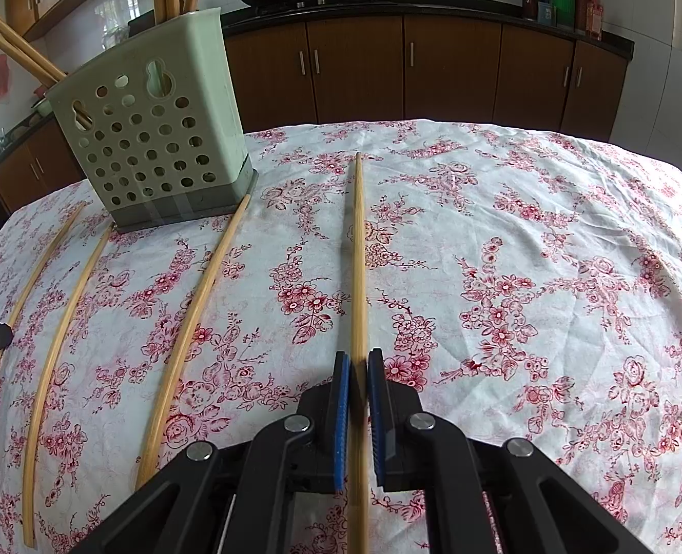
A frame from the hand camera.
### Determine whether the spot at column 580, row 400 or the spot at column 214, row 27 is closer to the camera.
spot at column 580, row 400

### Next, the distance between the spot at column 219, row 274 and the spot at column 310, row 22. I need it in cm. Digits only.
124.2

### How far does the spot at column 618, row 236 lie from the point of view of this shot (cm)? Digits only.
16.6

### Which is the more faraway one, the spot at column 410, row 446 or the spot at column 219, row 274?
spot at column 219, row 274

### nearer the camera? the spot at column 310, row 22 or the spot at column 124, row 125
spot at column 124, row 125

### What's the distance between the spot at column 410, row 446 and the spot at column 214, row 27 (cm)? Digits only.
23.2

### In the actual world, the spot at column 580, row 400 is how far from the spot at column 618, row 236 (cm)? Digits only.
14.6

